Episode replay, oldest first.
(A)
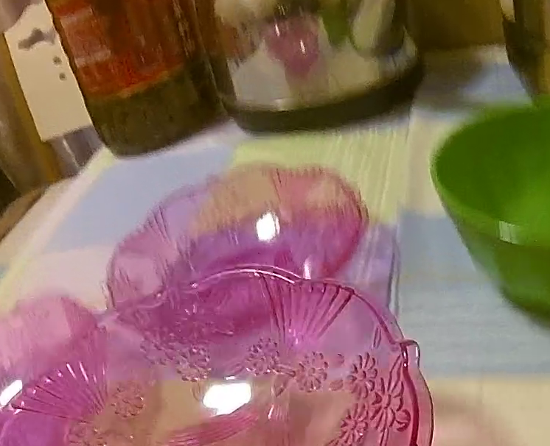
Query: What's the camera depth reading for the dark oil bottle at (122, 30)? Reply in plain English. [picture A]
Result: The depth of the dark oil bottle at (122, 30) is 55.4 centimeters.
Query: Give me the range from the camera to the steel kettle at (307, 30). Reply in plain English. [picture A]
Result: The range from the camera to the steel kettle at (307, 30) is 50.8 centimeters.
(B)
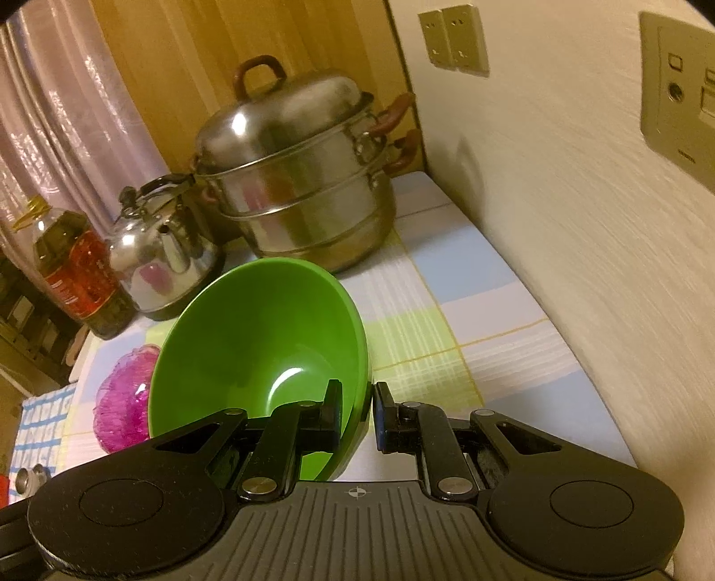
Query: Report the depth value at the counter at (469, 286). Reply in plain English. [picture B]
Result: The distance between the lens and the counter at (469, 286) is 43.1 centimeters.
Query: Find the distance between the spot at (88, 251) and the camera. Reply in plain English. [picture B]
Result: Measured from the camera, the spot at (88, 251) is 51.0 centimeters away.
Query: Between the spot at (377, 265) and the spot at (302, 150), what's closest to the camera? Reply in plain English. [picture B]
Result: Looking at the spot at (377, 265) and the spot at (302, 150), what sits nearer the lens is the spot at (302, 150).
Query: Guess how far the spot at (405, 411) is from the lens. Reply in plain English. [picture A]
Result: The camera's distance to the spot at (405, 411) comes out to 14.9 centimeters.
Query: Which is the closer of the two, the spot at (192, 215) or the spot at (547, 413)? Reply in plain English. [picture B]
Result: Comparing the spot at (192, 215) with the spot at (547, 413), the nearer to the camera is the spot at (547, 413).
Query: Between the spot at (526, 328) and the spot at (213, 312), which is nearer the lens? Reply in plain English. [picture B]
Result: For the spot at (213, 312) versus the spot at (526, 328), closer to the camera is the spot at (213, 312).
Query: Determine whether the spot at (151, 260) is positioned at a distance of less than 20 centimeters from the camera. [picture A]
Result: no
